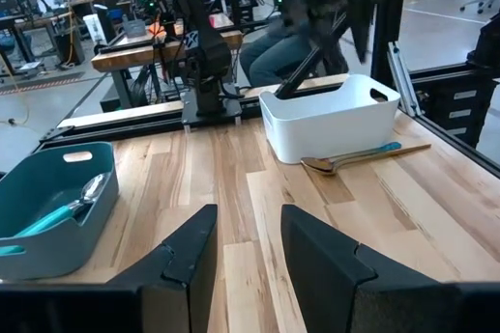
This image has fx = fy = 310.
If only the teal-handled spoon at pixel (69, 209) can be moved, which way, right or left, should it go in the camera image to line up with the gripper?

right

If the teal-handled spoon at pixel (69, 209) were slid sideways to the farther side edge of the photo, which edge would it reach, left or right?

right

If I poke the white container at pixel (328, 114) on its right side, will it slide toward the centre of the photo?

yes

